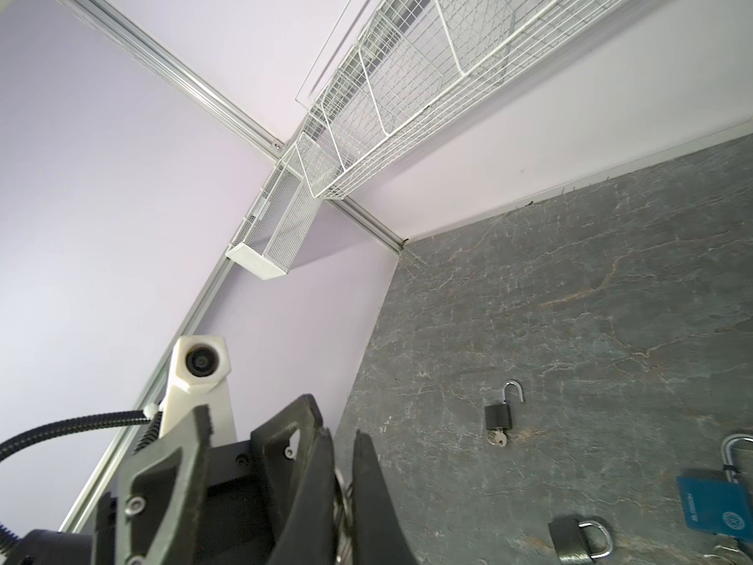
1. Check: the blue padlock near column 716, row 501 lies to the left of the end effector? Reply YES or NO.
NO
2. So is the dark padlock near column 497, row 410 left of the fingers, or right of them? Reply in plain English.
With the gripper as reference, the dark padlock near column 497, row 410 sits to the right.
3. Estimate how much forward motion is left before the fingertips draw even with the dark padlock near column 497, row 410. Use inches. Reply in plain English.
Along the tool axis, the dark padlock near column 497, row 410 sits beyond the tool tip by 9.4 in.
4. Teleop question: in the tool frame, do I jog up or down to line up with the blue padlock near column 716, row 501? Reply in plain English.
In gripper coordinates, the vertical direction toward the blue padlock near column 716, row 501 is down.
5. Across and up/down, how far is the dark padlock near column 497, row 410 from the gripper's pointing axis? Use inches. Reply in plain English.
To line the gripper up with the dark padlock near column 497, row 410 in its own frame, it should move 8.4 in to the right and 10.3 in down.
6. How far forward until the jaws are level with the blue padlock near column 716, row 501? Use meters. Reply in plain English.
For the fingertips to be even with the blue padlock near column 716, row 501, the arm must advance 0.079 m.
